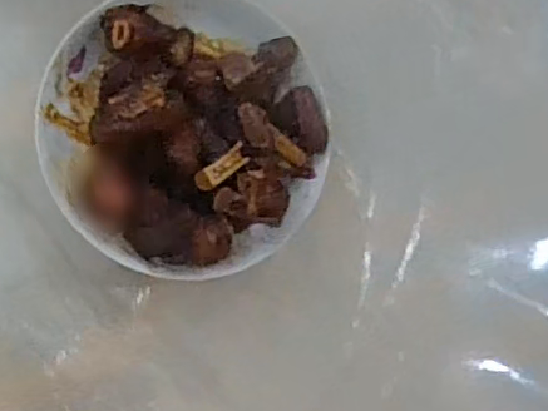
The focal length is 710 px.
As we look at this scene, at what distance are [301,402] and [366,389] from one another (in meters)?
0.04

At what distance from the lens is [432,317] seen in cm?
47.1

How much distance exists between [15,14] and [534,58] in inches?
13.27

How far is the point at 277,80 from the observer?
43.0cm

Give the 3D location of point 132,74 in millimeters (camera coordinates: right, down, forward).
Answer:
(-79, -70, 391)

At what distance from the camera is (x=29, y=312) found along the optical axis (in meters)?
0.39

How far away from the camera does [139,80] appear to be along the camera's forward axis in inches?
15.48

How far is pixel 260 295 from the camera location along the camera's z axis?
0.43 metres

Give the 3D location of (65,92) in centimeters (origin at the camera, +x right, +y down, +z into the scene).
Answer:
(-11.9, -6.4, 40.0)

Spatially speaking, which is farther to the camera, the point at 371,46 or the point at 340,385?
the point at 371,46

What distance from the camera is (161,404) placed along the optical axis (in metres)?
0.40

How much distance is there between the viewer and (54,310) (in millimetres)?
394

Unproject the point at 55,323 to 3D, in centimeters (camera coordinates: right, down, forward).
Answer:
(-12.7, 6.8, 39.3)

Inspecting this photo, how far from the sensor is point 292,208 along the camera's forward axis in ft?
1.39

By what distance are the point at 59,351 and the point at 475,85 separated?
0.32 metres

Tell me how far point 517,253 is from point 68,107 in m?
0.31

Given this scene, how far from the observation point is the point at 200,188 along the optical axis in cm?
39.6

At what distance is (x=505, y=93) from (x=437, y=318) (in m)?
0.16

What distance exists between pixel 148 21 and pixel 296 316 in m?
0.19
